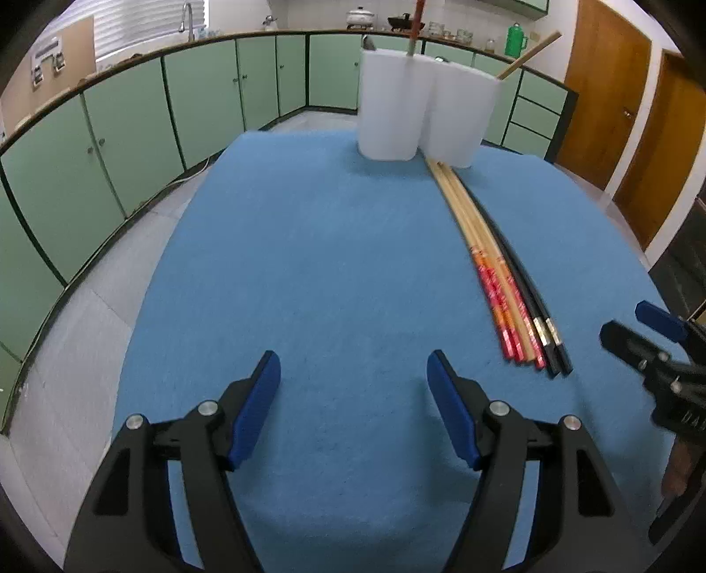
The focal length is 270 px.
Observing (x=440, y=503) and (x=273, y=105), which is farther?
(x=273, y=105)

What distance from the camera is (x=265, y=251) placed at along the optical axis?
0.585 feet

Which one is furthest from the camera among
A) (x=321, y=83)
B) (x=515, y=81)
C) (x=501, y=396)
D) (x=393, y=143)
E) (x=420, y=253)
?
(x=321, y=83)

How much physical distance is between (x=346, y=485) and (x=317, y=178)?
0.792 feet

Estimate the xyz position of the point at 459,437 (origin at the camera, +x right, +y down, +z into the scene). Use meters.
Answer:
(0.034, 0.048, 0.073)

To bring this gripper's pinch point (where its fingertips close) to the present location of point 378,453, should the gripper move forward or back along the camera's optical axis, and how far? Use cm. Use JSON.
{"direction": "back", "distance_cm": 2.5}

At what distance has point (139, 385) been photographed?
0.111m

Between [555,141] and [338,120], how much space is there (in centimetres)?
171.3

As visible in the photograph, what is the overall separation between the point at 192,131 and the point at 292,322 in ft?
4.922

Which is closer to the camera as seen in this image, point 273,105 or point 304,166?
point 304,166

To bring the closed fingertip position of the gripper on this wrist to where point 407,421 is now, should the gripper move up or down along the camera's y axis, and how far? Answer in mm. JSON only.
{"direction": "down", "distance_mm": 28}

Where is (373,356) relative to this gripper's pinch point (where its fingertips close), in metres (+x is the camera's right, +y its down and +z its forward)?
(0.010, 0.000, 0.005)

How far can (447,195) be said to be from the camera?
227 millimetres

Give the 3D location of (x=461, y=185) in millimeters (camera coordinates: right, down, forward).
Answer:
(106, -102, 240)

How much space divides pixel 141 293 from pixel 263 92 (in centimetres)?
150.3

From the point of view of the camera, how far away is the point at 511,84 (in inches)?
49.39

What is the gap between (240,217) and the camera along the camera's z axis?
20.1 centimetres

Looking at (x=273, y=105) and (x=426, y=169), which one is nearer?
(x=426, y=169)

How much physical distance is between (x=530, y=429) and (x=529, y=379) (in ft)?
0.250

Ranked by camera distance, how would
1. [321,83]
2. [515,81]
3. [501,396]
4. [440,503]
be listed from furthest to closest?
[321,83] > [515,81] > [501,396] > [440,503]

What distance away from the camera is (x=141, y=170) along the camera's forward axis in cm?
88.3

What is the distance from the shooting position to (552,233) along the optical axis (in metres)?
0.220

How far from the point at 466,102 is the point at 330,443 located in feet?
1.000

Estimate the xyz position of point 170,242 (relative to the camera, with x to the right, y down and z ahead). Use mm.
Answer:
(-150, -38, 183)

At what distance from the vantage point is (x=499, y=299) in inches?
6.23

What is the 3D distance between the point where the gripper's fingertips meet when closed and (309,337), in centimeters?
2.7

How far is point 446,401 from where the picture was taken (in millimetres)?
90
